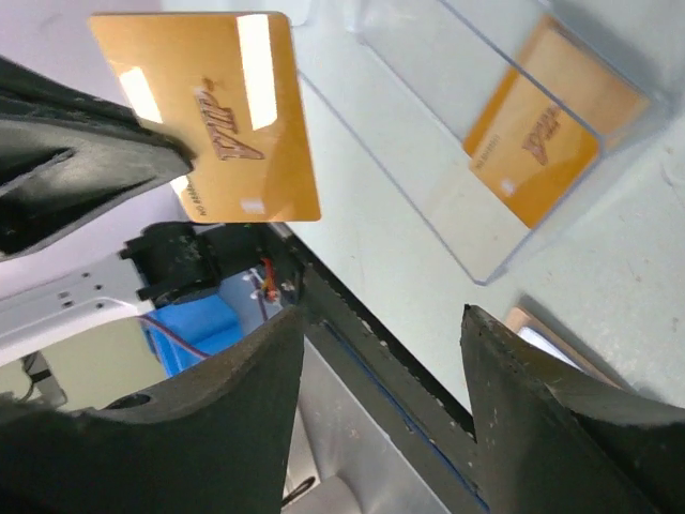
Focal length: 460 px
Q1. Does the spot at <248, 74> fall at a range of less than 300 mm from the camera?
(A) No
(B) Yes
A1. B

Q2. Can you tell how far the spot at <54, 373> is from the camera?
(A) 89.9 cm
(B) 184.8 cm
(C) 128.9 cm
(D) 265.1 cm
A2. A

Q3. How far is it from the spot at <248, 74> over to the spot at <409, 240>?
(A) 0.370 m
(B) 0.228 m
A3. B

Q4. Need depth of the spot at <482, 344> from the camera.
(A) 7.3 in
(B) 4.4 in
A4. B

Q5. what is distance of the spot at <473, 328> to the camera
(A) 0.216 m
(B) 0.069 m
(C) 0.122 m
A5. C

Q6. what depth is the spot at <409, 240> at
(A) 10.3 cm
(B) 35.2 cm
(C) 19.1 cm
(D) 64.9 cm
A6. B

